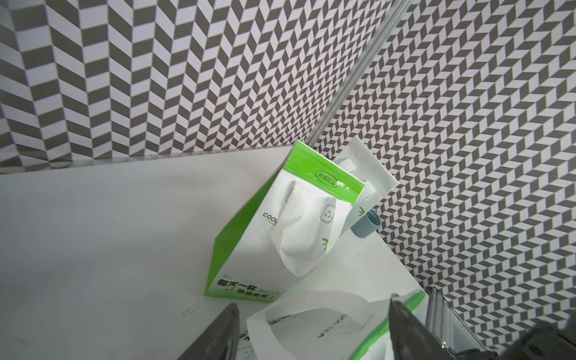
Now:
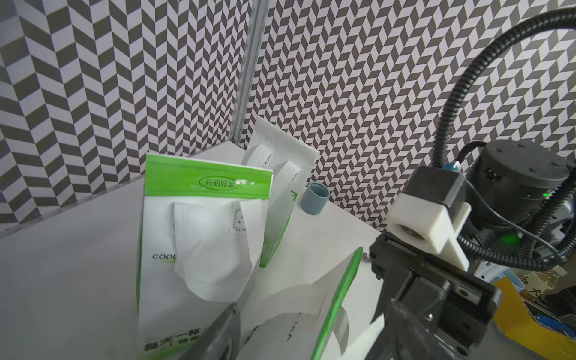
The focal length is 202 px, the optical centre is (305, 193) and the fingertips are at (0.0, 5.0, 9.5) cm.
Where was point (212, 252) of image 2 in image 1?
[301, 229]
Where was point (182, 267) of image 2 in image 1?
[281, 231]
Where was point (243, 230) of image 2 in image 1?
[326, 222]
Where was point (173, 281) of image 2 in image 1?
[265, 239]
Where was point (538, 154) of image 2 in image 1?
out of view
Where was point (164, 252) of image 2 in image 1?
[272, 214]
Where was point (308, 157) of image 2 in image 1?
[386, 183]
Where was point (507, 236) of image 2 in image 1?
out of view
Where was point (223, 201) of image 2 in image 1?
[323, 194]
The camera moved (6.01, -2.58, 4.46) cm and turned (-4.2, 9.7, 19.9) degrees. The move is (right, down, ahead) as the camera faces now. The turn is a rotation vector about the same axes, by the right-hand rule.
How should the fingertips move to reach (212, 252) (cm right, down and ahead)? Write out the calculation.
Same point in image 1: (301, 229)
Lens distortion: small
Without the rotation = (301, 229) rotated by (4.2, -9.7, -19.9) degrees = (277, 220)
Shift in x = 277 - 212 = 65 px
Pixels from centre = 277 - 305 = -28 px
Depth = (focal length * move right - pixels from centre * move ahead) / shift = (202 * 6.01 - (-28) * 4.46) / 65 = (1214.02 - (-124.88)) / 65 = 1338.9 / 65 = 20.6 cm
Right of the camera: about -9.5 cm
Down from the camera: about 5.6 cm
Offset = (right, down, depth) - fingertips = (-9.5, 5.6, 20.6) - (0.0, 5.0, 9.5) = (-9.5, 0.6, 11.1) cm
Between the fingers? no
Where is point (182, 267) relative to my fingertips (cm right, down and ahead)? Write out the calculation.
Same point in image 1: (281, 231)
Lens distortion: small
Without the rotation = (281, 231) rotated by (4.2, -9.7, -19.9) degrees = (259, 229)
Shift in x = 259 - 182 = 77 px
Pixels from centre = 259 - 305 = -46 px
Depth = (focal length * move right - pixels from centre * move ahead) / shift = (202 * 6.01 - (-46) * 4.46) / 77 = (1214.02 - (-205.16)) / 77 = 1419.18 / 77 = 18.4 cm
Right of the camera: about -11.3 cm
Down from the camera: about 6.3 cm
Offset = (right, down, depth) - fingertips = (-11.3, 6.3, 18.4) - (0.0, 5.0, 9.5) = (-11.3, 1.3, 8.9) cm
Between the fingers? no
